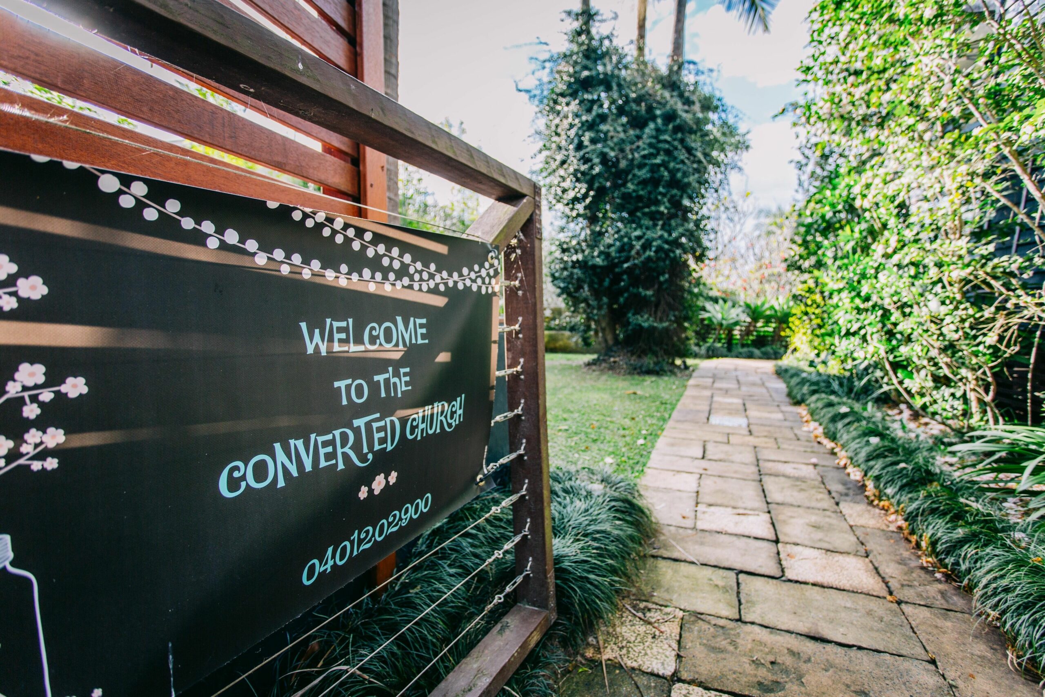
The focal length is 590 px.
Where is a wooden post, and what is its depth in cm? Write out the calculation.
Location: (536, 410)
Edge pixels: (536, 193), (539, 607)
Size in the image = √((539 - 536)² + (607 - 193)²) = 414 px
Real size ≈ 104.4 cm
Depth = focal length × real size / size in the image = 590 × 104.4 / 414 = 148.8 cm
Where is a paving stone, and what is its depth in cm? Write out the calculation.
Location: (828, 615)
Edge pixels: (740, 593), (924, 649)
Size in the image = √((924 - 740)² + (649 - 593)²) = 192 px
Real size ≈ 54.4 cm
Depth = focal length × real size / size in the image = 590 × 54.4 / 192 = 167.2 cm
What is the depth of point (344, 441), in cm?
97.3
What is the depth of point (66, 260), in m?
0.689
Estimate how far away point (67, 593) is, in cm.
70.3
